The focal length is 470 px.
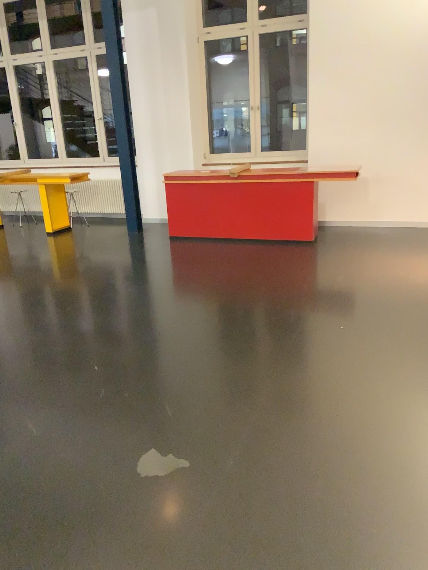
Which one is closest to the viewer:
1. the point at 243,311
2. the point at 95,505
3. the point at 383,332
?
the point at 95,505

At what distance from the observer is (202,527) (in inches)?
70.3

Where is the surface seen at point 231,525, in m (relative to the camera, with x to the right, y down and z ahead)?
(0.07, 0.93, 1.79)

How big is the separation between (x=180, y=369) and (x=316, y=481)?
3.96ft

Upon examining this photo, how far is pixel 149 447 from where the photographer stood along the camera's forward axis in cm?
226

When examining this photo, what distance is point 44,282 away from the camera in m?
4.83

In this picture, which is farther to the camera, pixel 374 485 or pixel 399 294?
pixel 399 294

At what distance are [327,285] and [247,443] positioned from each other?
2385mm

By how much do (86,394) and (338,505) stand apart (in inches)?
60.2

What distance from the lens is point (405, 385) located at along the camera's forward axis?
265 centimetres

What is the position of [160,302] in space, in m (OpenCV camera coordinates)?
(-0.46, 0.21, 4.12)

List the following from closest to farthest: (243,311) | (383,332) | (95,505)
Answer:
(95,505) < (383,332) < (243,311)

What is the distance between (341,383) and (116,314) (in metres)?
1.98

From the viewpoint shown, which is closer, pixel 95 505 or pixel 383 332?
pixel 95 505

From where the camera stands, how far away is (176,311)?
12.8 ft

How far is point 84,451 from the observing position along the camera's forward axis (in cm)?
225

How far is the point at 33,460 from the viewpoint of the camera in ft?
7.24

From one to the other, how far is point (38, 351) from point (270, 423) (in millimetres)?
1796

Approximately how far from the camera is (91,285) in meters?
4.68

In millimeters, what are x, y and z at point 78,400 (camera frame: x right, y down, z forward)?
(-765, 692, 2680)

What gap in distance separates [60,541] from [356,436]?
1.36 metres

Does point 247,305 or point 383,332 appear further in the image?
point 247,305

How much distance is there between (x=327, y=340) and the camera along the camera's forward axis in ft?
10.7
